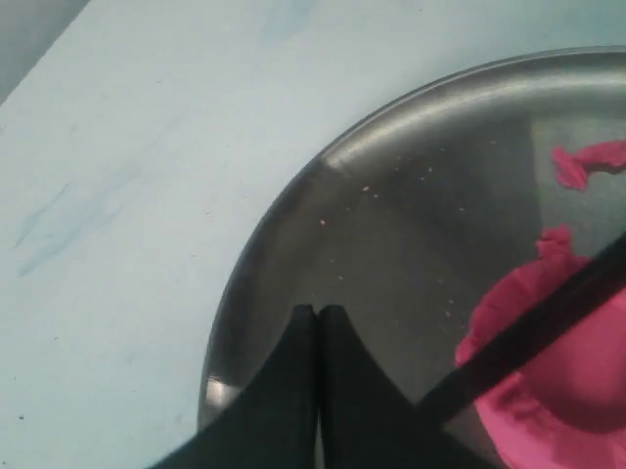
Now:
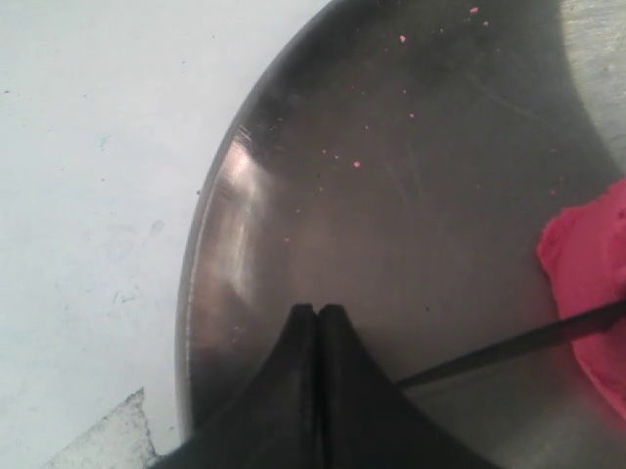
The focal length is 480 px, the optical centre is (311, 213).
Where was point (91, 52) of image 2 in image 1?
[114, 287]
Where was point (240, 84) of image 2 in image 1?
[220, 283]
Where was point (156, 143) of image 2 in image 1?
[169, 345]
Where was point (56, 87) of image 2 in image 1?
[93, 321]
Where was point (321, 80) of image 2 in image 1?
[273, 268]
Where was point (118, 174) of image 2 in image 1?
[146, 377]
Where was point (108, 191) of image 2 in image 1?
[140, 393]
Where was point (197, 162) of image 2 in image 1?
[199, 353]
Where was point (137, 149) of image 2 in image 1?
[156, 354]
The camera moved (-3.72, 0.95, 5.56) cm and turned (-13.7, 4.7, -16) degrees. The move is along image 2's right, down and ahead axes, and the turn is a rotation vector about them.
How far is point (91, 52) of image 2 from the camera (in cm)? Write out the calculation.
Same point in image 1: (114, 287)
Lens distortion: small
Without the rotation = (114, 287) rotated by (13.7, -4.7, 16) degrees = (68, 108)
Parallax in y = 108 - 52 = 56 px
Pixels from centre = 108 - 213 = -105 px
Depth = (focal length · move down - pixels from centre · move ahead) / parallax = (480 · 0.95 - (-105) · 5.56) / 56 = (456 - (-583.8)) / 56 = 1039.8 / 56 = 18.6 cm
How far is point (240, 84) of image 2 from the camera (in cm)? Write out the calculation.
Same point in image 1: (220, 283)
Lens distortion: small
Without the rotation = (220, 283) rotated by (13.7, -4.7, 16) degrees = (179, 135)
Parallax in x = 179 - 240 = -61 px
Pixels from centre = 179 - 311 = -132 px
Depth = (focal length · move right - pixels from centre · move ahead) / parallax = (480 · (-3.72) - (-132) · 5.56) / (-61) = (-1785.6 - (-733.92)) / (-61) = -1051.68 / (-61) = 17.2 cm
